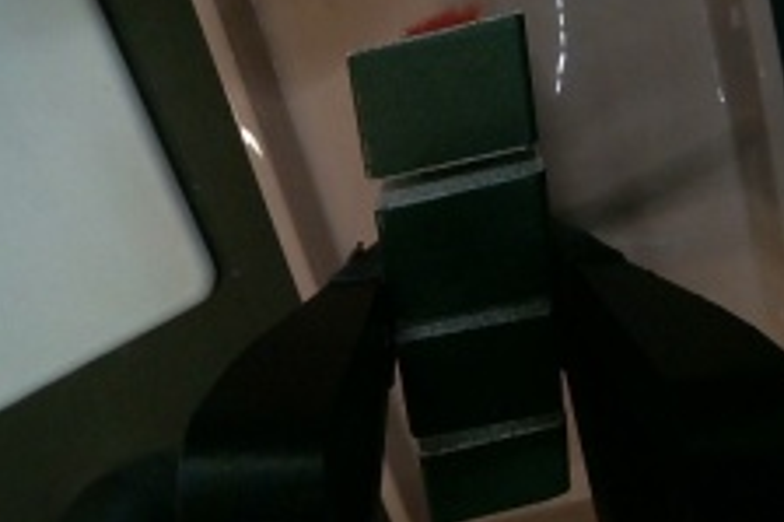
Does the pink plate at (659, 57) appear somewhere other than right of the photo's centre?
No.

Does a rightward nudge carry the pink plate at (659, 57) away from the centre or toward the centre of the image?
Away from the centre.

